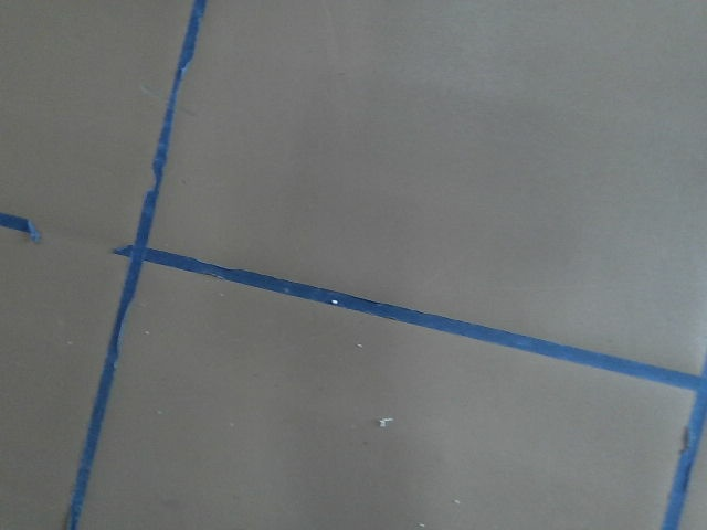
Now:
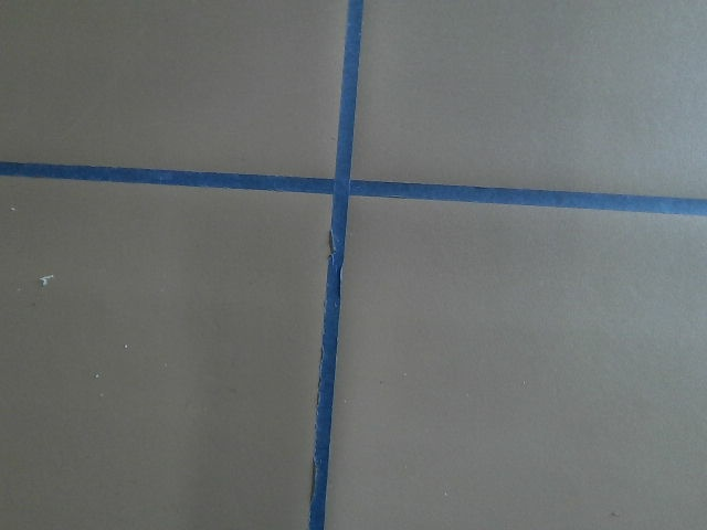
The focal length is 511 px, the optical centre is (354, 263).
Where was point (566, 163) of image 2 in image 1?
out of view
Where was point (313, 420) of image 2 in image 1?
out of view
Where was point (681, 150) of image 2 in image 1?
out of view
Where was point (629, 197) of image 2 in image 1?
out of view
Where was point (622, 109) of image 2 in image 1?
out of view
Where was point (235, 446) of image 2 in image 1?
out of view
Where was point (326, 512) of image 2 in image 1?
out of view
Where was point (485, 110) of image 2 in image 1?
out of view
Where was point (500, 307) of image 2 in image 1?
out of view
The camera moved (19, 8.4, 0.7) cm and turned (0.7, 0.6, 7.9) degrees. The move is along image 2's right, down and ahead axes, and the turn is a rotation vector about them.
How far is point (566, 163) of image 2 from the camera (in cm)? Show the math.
In image 1: out of view, so can't triangulate
Estimated depth ≈ 32.3 cm
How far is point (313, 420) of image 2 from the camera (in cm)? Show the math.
In image 1: out of view, so can't triangulate
Estimated depth ≈ 33.4 cm
